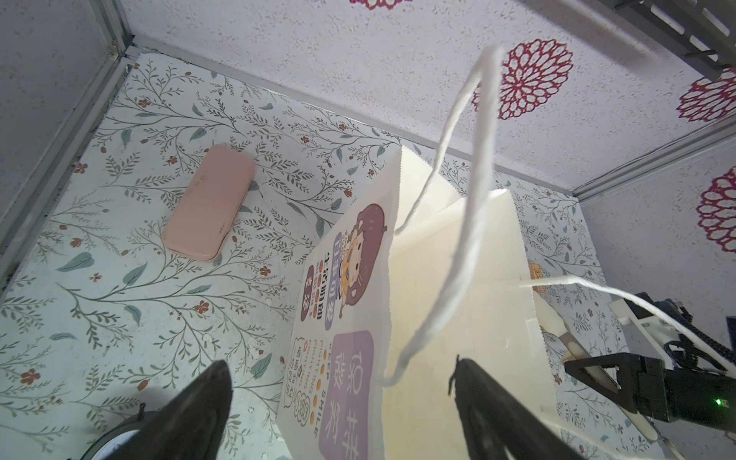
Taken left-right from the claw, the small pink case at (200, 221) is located 193 millimeters left.
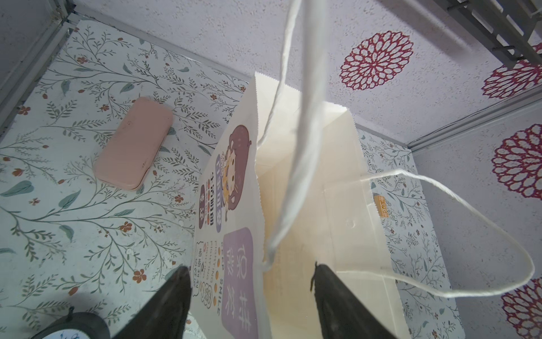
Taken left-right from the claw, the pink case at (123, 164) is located 214 millimeters left.
